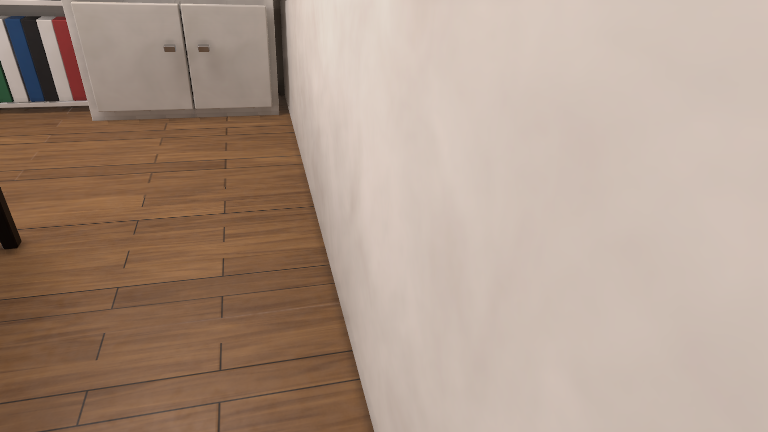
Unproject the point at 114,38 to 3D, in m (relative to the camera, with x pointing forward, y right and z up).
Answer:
(3.186, -1.731, 1.140)

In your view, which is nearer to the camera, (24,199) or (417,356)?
(417,356)

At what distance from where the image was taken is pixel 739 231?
1.002ft

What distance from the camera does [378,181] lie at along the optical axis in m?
1.204

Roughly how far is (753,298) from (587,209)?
0.161 metres

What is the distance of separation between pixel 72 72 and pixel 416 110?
11.456ft

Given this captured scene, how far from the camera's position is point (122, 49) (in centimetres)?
323.0

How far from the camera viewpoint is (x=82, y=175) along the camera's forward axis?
279.3cm

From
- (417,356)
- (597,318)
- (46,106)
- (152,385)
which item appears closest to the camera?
(597,318)

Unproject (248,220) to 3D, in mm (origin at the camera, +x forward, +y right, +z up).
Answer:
(2498, -682, -23)

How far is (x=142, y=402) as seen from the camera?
5.142 ft

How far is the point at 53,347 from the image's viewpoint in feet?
5.690

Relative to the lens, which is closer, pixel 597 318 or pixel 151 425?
pixel 597 318

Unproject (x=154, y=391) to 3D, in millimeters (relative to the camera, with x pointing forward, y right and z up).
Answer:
(1605, -742, -568)

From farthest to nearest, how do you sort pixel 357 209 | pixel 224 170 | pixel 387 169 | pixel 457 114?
pixel 224 170 > pixel 357 209 > pixel 387 169 > pixel 457 114

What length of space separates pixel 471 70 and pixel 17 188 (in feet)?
9.374

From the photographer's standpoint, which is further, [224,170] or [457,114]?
[224,170]

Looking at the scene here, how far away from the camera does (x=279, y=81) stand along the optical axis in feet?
13.494

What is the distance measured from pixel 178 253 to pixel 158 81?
1699mm

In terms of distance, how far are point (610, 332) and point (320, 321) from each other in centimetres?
158.4

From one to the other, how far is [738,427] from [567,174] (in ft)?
0.780

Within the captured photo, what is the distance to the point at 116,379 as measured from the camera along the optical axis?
163.6 centimetres

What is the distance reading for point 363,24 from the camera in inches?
48.02
